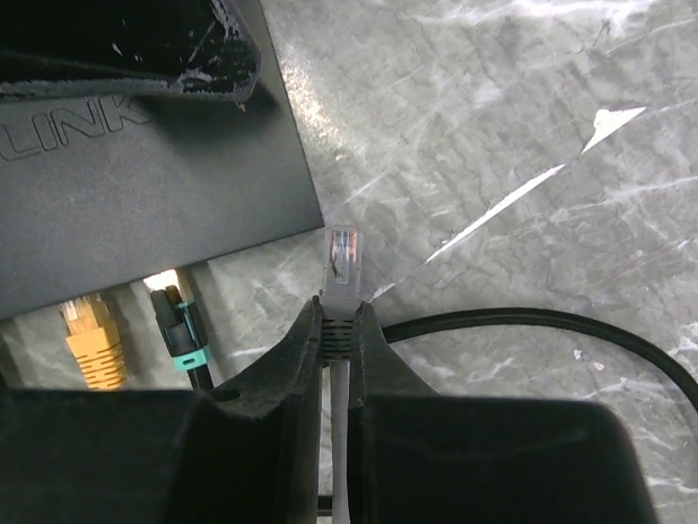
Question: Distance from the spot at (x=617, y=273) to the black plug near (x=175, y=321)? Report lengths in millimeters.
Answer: 166 millimeters

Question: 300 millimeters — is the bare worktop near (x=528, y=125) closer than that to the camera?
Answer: yes

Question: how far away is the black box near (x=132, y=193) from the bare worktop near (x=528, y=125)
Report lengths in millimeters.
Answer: 137 millimeters

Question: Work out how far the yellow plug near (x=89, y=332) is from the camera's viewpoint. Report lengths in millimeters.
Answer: 146 millimeters

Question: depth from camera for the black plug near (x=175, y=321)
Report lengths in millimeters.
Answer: 147 millimeters

